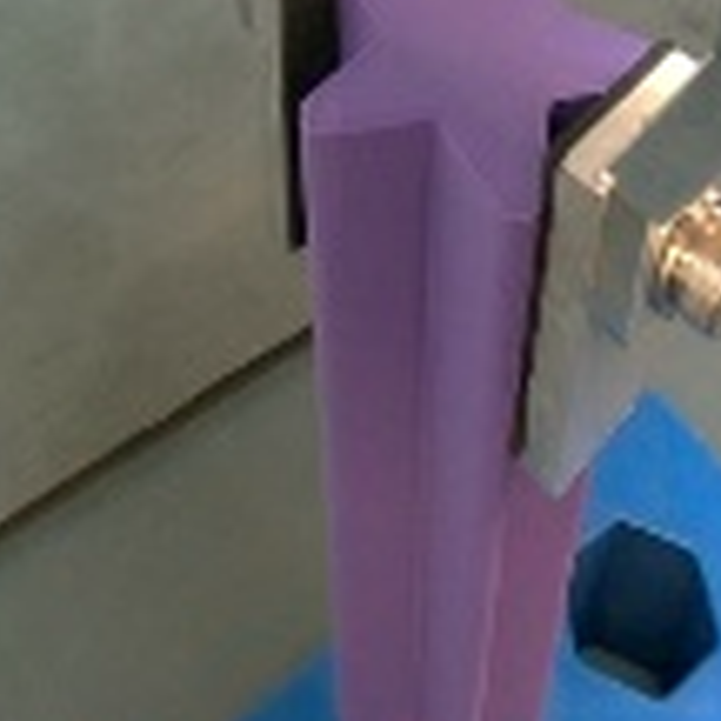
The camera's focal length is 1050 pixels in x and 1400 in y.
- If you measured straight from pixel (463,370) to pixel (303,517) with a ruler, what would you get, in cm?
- 22.3cm
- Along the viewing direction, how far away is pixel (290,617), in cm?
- 33.0cm
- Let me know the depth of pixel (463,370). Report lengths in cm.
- 13.4cm
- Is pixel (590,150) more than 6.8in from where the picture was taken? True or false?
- false
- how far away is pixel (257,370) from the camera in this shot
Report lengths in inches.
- 15.2in
